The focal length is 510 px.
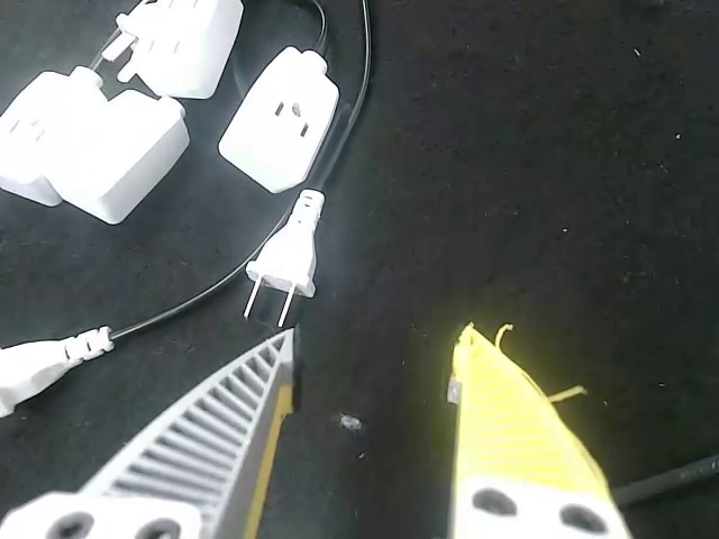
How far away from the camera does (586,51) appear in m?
0.226

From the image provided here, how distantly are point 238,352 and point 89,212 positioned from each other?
8.5 cm

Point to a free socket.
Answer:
(279,118)

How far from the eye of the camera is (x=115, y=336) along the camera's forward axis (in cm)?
17.9

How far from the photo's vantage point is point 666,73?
0.219m

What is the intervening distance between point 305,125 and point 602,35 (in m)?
0.145

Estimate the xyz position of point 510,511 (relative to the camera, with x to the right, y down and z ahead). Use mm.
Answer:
(25, 37, 77)

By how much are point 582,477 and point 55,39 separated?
0.879 ft

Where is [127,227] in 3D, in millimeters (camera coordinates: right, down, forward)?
(-85, -13, 199)

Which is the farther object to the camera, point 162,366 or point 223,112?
point 223,112

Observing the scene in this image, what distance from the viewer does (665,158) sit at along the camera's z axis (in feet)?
0.663

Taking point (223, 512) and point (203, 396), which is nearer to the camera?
point (223, 512)

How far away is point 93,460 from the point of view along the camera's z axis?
0.166 metres

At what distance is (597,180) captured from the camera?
7.86 inches

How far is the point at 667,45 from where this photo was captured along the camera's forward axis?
22.6 centimetres

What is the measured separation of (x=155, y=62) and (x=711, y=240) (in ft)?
0.717

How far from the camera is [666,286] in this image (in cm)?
18.1

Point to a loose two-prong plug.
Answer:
(282, 262)

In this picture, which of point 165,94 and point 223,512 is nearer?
point 223,512
